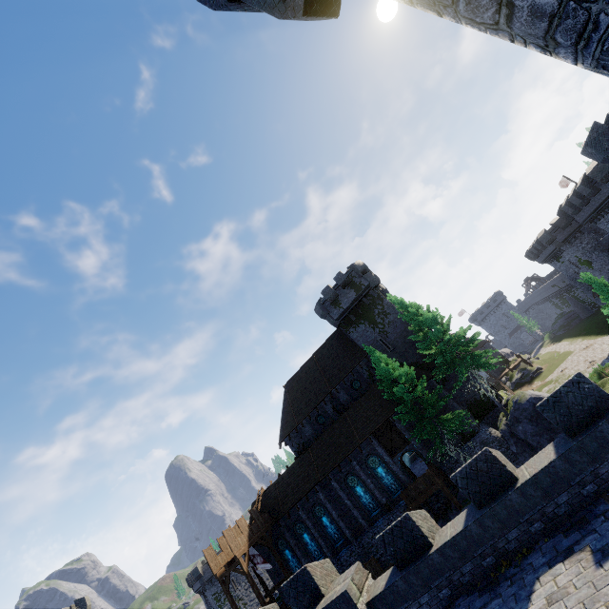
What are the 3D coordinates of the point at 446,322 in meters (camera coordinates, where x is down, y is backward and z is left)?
(1.48, -25.61, -11.96)

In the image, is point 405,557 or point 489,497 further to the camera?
point 405,557

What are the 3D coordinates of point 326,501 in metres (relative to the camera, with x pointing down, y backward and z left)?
(19.74, -30.44, -2.24)

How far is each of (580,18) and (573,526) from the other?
939 centimetres

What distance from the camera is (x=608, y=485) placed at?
6941 mm

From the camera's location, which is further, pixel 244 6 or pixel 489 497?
pixel 489 497

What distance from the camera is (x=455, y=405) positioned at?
88.6ft

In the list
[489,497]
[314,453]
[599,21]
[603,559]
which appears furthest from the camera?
[314,453]

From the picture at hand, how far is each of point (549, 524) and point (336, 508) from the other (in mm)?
27700

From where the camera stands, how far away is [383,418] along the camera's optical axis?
29.2 meters

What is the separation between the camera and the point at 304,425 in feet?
118

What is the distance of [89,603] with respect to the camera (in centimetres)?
4269

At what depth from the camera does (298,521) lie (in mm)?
31891

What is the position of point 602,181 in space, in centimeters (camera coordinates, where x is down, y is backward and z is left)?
(-1192, -2945, -2885)

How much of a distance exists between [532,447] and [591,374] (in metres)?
16.2

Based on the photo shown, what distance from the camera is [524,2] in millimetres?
3061

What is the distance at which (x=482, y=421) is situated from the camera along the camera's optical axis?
28.4m

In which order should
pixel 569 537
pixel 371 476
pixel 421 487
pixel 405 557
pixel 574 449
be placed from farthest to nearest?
pixel 371 476 → pixel 421 487 → pixel 405 557 → pixel 574 449 → pixel 569 537

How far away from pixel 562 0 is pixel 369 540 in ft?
116

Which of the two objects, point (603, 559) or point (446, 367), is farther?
point (446, 367)

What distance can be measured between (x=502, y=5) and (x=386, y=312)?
31.4 m

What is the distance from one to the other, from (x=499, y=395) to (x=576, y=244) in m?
33.2

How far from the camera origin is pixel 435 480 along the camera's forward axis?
2405cm
